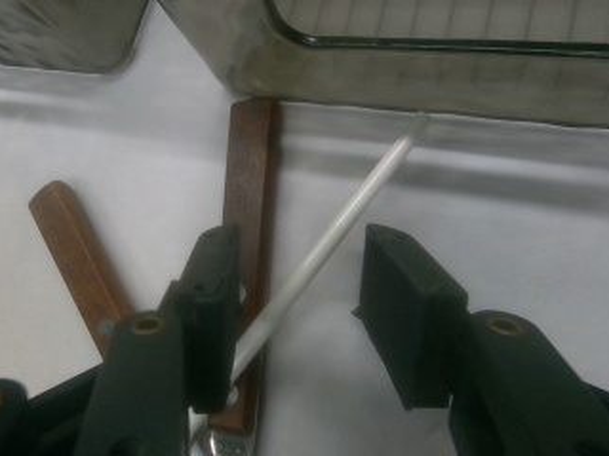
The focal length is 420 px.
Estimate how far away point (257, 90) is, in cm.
13.1
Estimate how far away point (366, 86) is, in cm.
11.3
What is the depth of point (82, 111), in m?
0.165
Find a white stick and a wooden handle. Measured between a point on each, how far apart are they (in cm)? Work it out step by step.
White stick: at (254, 337), depth ≈ 11.5 cm
Wooden handle: at (56, 208), depth ≈ 14.5 cm
Offset in the image plane ≈ 8.0 cm
Depth offset = 14.5 - 11.5 = 3.0 cm
Straight-line distance = √(offset in the image plane² + depth offset²) = √(8.0² + 3.0²) = 8.5 cm
